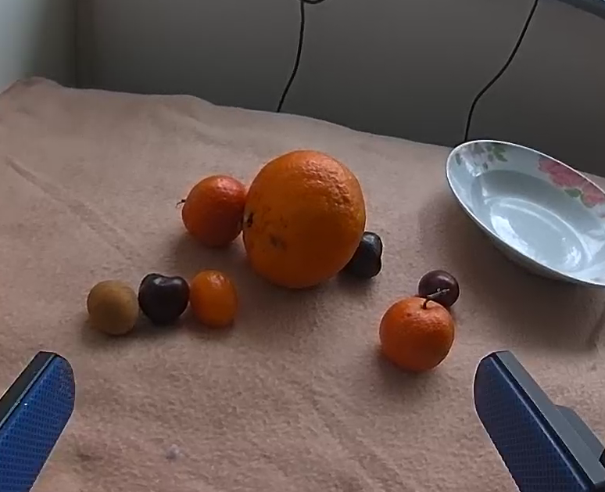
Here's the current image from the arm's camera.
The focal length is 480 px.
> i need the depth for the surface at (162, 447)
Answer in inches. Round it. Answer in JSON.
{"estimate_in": 7}
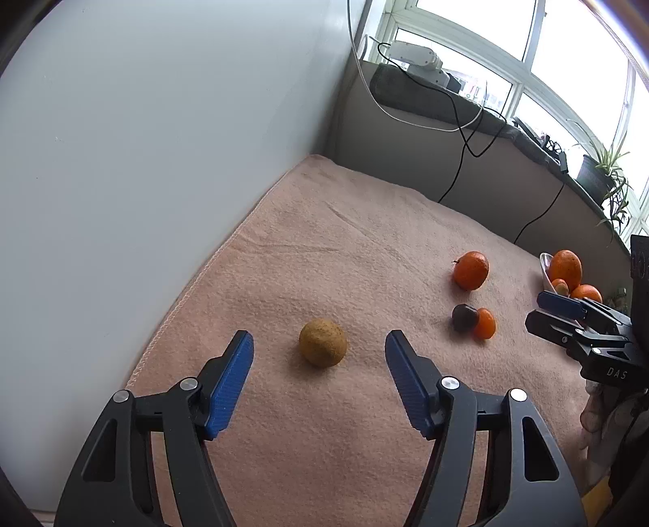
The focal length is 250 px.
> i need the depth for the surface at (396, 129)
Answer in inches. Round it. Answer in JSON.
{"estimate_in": 16}
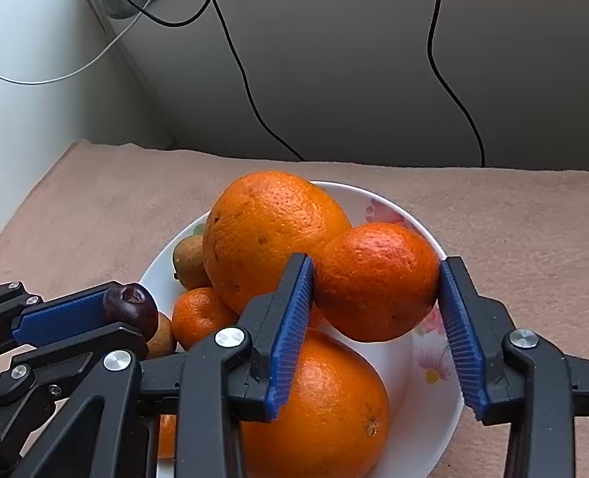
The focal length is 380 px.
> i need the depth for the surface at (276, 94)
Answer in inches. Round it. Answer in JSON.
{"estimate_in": 16}
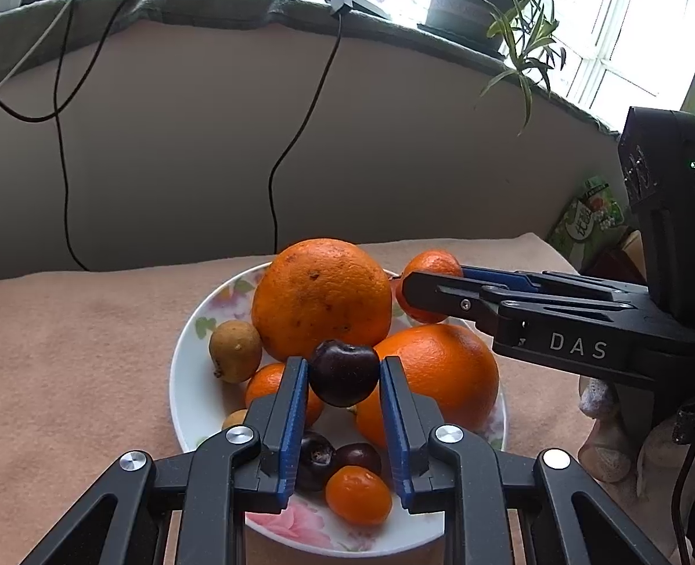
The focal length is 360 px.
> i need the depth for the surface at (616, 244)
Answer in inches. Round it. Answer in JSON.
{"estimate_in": 26}
